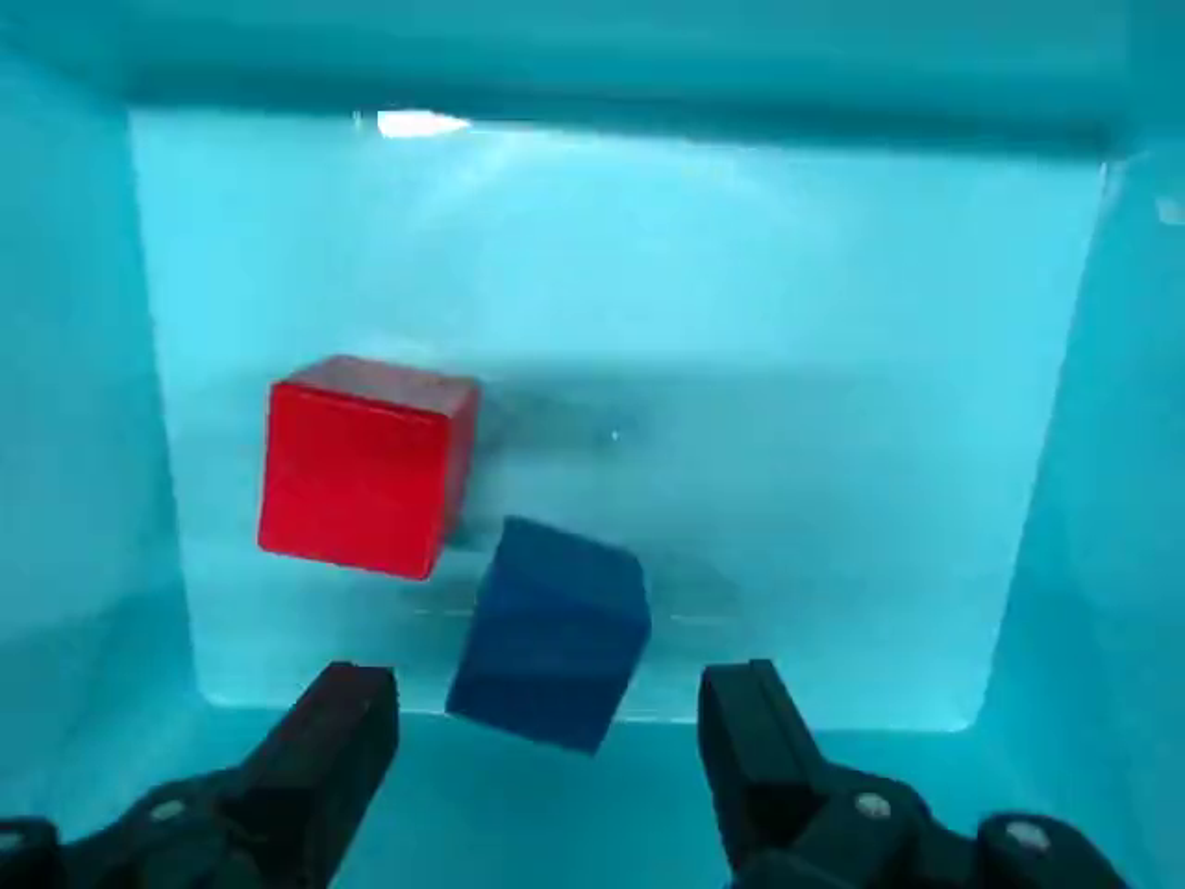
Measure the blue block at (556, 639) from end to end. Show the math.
Real size ~ 6.6 cm
Endpoints: (526, 735), (588, 539)
Apparent size = sqrt((588 - 526)**2 + (735 - 539)**2) = 206 px
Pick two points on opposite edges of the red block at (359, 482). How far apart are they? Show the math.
Real size ~ 6.3 cm
Endpoints: (344, 565), (382, 363)
Apparent size = sqrt((382 - 344)**2 + (565 - 363)**2) = 206 px
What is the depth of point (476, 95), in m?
0.209
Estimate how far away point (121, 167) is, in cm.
21.0
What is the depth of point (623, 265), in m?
0.225
